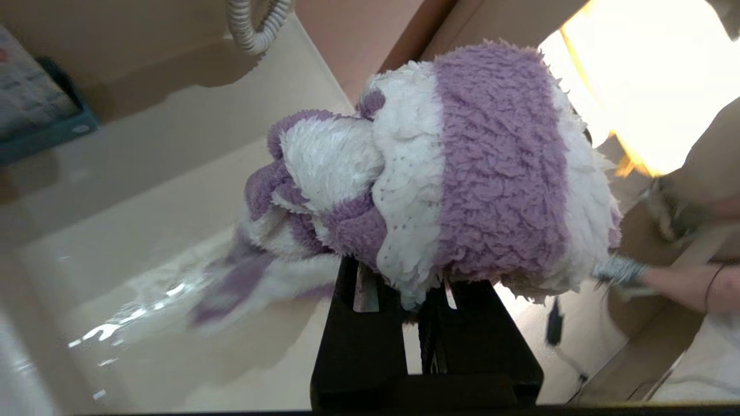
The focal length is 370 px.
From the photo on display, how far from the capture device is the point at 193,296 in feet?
1.247

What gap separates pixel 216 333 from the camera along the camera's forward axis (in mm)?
376

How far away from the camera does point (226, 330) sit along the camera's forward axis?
0.378 meters

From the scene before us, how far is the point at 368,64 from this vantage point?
70.5 cm

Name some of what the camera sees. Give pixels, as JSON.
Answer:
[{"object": "towel", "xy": [497, 161]}]
